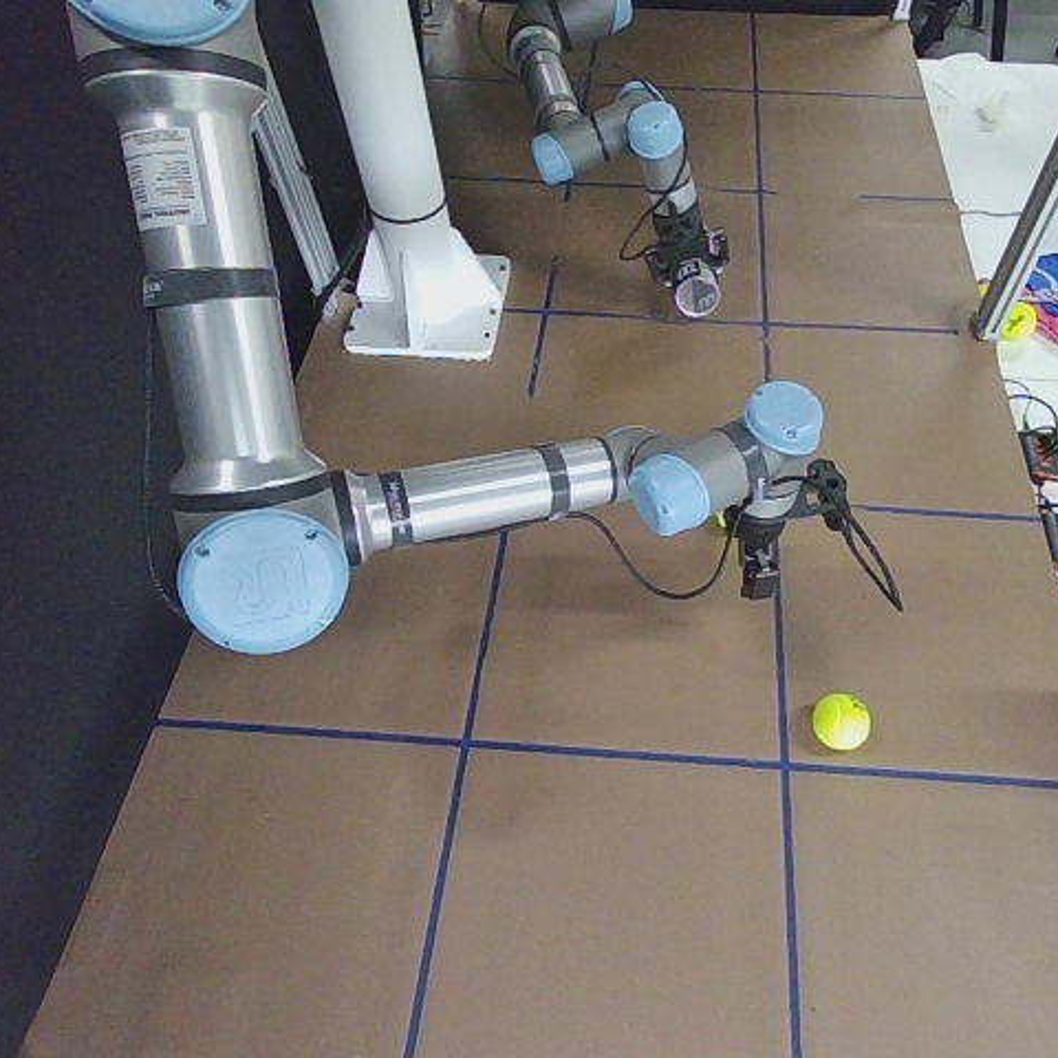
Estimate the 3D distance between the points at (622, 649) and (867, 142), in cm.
133.7
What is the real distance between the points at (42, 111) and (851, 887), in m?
1.208
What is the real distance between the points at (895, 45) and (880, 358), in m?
1.147
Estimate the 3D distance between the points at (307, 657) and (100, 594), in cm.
26.8
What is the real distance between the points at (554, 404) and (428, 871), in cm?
73.1
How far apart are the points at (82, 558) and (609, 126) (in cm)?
95.2
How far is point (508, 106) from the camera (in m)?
1.874
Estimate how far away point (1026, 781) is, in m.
0.994
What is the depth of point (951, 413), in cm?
134.1
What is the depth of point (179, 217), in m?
0.555
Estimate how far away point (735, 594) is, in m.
1.148
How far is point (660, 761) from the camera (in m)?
1.008
